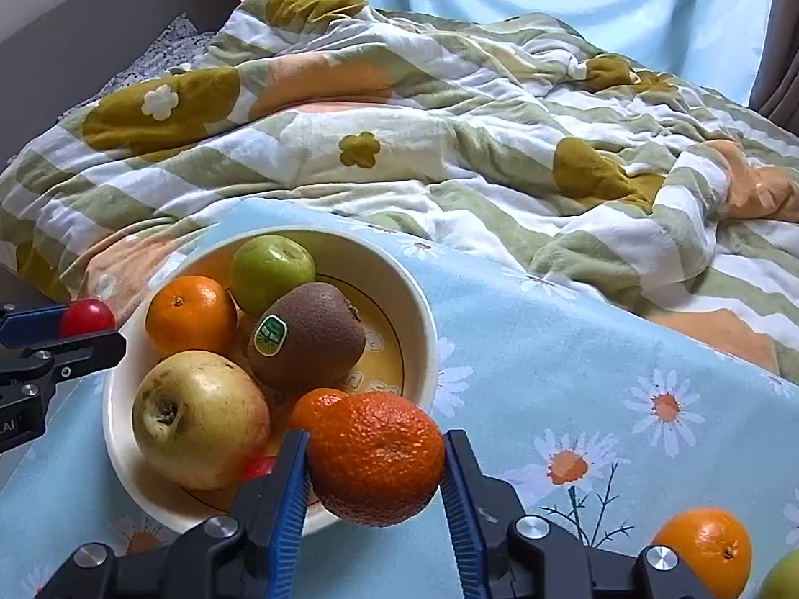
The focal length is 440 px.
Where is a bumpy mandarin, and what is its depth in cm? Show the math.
Pixel: (376, 458)
Endpoints: (307, 459), (443, 459)
Size in the image = 443 - 307 = 136 px
True size ≈ 3.4 cm
Depth = focal length × true size / size in the image = 440 × 3.4 / 136 = 11.0 cm
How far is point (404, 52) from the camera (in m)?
0.692
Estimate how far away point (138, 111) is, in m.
0.702
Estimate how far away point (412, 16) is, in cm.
103.6
